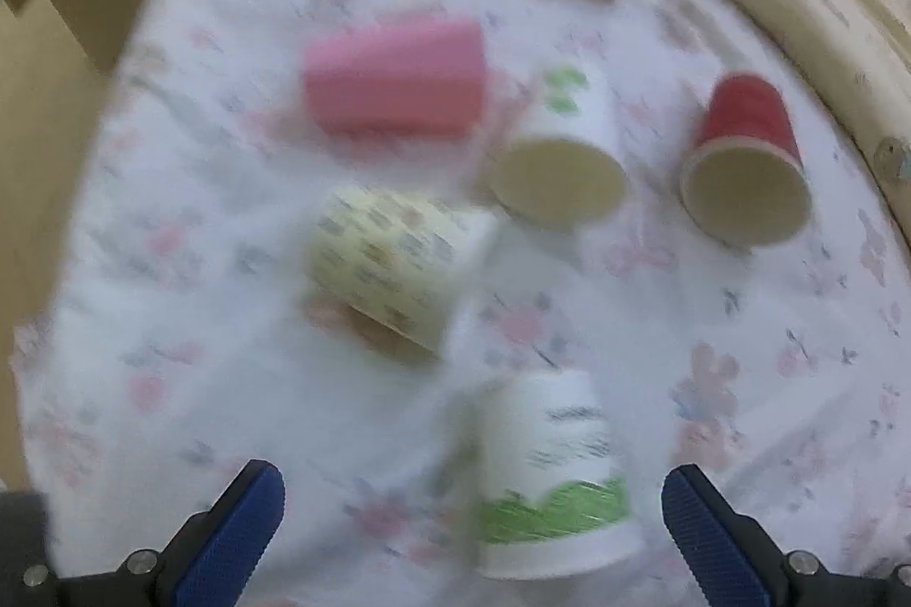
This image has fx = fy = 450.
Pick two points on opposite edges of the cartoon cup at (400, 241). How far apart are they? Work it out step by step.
Actual span ≈ 5.3 cm
Edge pixels: (365, 313), (422, 196)
Apparent span = √((422 − 365)² + (313 − 196)²) = 130 px
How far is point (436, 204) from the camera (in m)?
0.178
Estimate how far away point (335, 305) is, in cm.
21.3
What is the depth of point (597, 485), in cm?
16.2
